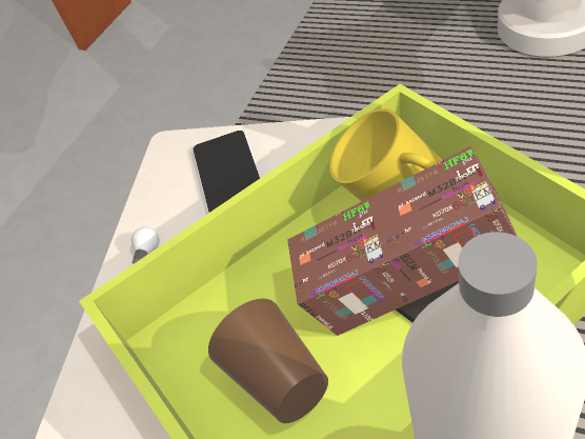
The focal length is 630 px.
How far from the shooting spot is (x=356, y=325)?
58.0 centimetres

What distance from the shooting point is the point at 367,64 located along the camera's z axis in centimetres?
85.9

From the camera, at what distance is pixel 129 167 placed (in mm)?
2190

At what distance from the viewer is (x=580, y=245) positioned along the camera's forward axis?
1.909 feet

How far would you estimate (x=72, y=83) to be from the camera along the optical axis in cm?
261.3

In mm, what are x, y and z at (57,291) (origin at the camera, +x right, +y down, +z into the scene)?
(-676, 207, 1892)

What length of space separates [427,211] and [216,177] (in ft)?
1.053

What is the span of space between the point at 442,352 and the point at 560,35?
24.82 inches

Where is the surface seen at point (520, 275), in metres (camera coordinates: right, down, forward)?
(0.086, 0.021, 0.232)

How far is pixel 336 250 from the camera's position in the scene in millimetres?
548

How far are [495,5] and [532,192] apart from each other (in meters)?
0.411

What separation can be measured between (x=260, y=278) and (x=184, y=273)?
7.6 centimetres

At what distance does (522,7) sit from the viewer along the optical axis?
2.622ft

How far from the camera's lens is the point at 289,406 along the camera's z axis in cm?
50.9
